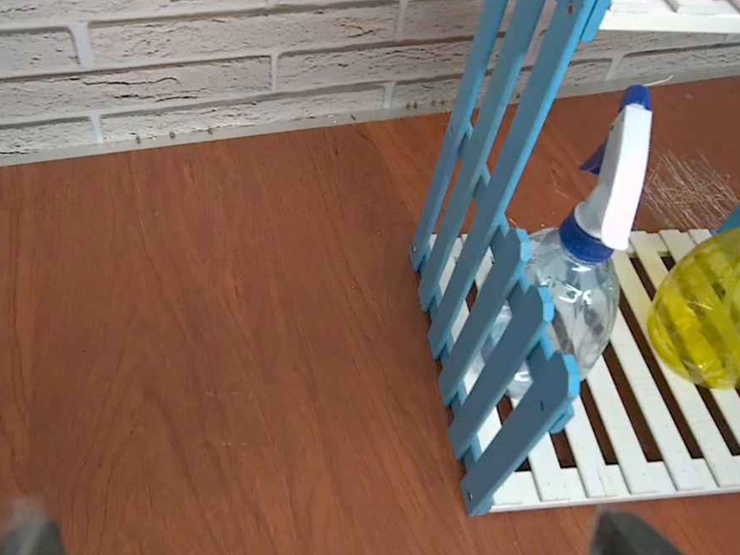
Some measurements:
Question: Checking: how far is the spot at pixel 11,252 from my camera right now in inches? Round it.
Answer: 18

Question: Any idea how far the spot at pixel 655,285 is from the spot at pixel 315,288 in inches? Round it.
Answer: 12

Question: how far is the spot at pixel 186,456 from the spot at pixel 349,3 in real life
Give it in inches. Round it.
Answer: 16

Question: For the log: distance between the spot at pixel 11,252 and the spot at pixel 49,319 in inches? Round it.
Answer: 3

